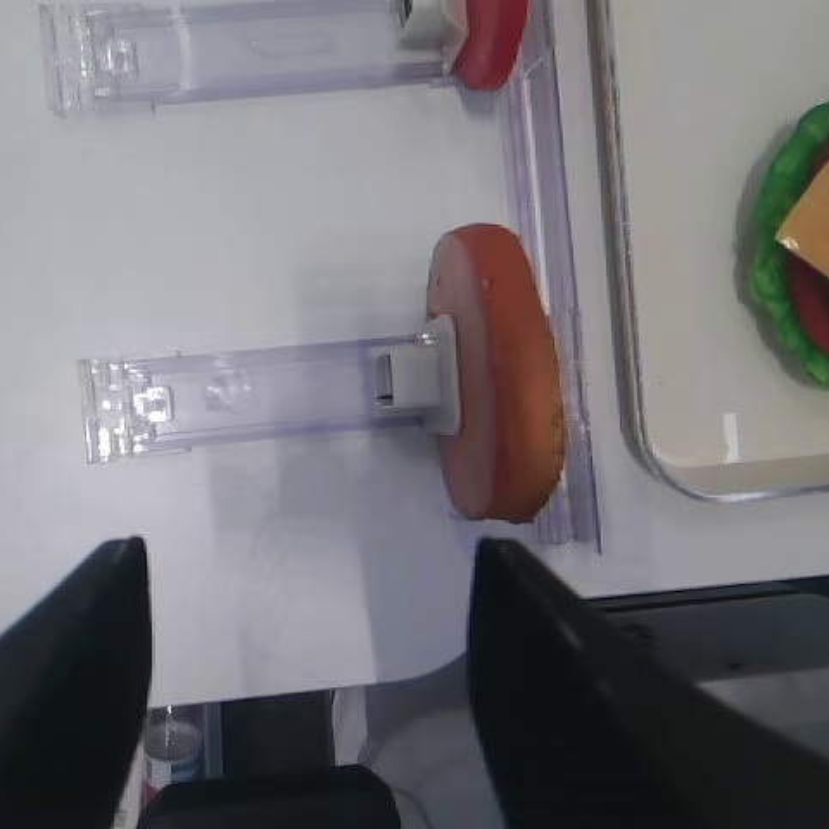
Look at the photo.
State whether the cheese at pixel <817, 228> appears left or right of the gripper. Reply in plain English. Relative to the gripper, the cheese at pixel <817, 228> is on the right.
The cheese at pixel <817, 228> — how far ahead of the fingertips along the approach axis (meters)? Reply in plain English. The along-axis distance from the fingertips to the cheese at pixel <817, 228> works out to 0.175 meters.
